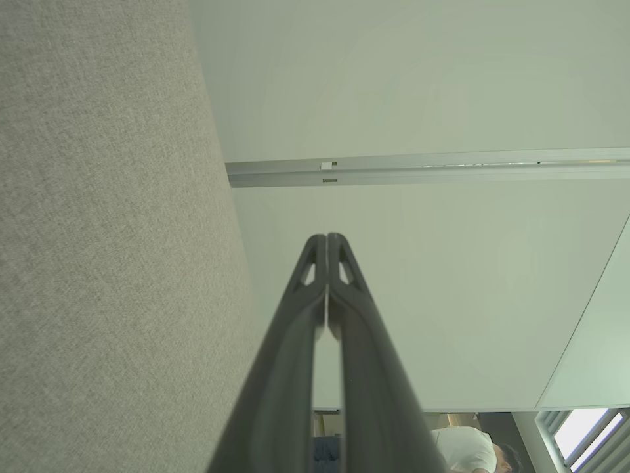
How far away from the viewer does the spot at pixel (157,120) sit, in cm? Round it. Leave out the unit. 25
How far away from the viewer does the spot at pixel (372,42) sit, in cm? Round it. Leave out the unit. 57
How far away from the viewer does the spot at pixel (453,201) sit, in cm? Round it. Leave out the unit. 73
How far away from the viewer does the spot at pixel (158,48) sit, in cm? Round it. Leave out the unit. 25
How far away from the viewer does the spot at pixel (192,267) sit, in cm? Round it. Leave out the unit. 30
